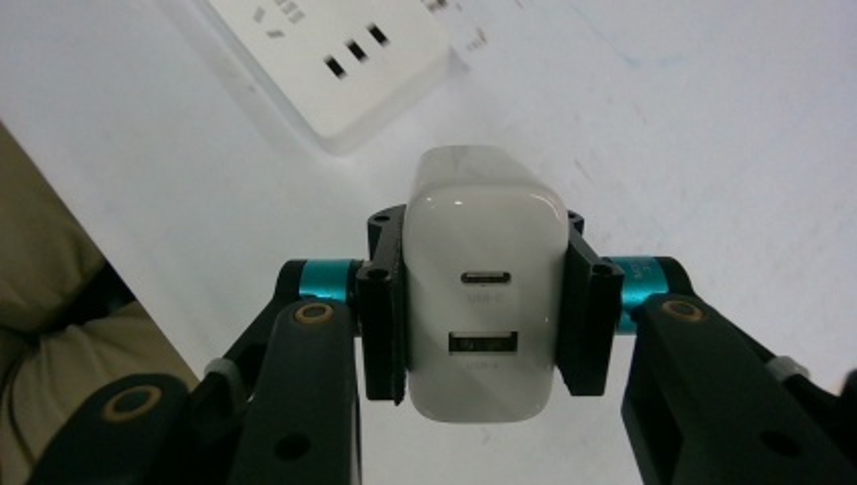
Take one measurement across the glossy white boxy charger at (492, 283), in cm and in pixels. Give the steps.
Actual span: about 3.2 cm
Edges: (407, 283), (560, 283)
Span in the image = 560 - 407 = 153 px
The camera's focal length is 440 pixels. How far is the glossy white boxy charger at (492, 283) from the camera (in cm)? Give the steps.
Distance = focal length * actual span / span in the image = 440 * 3.2 / 153 = 9.2 cm
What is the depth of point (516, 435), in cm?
23.4
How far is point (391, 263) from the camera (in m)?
0.09
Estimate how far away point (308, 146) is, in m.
0.25
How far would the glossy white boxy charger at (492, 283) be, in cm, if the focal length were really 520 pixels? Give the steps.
Distance = focal length * actual span / span in the image = 520 * 3.2 / 153 = 10.9 cm
